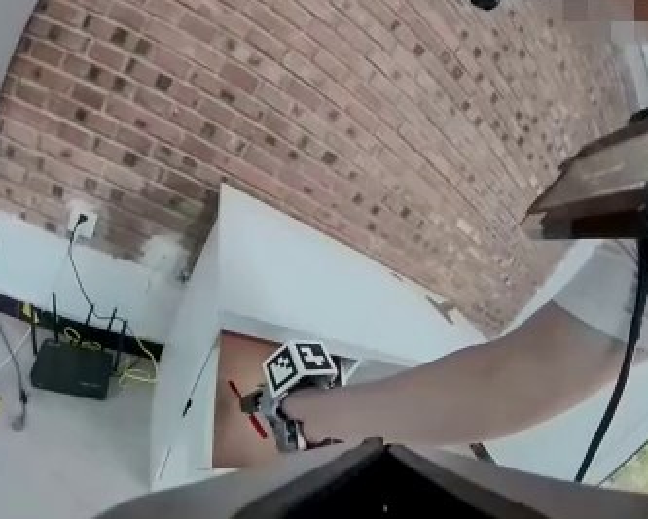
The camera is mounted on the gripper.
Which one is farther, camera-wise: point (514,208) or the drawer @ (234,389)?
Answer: point (514,208)
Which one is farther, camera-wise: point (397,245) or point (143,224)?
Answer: point (397,245)
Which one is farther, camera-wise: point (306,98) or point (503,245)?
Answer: point (503,245)
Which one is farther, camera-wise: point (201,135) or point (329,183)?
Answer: point (329,183)
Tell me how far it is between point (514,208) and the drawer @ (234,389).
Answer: 148.2 cm
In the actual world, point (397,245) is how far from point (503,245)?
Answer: 68.2 cm
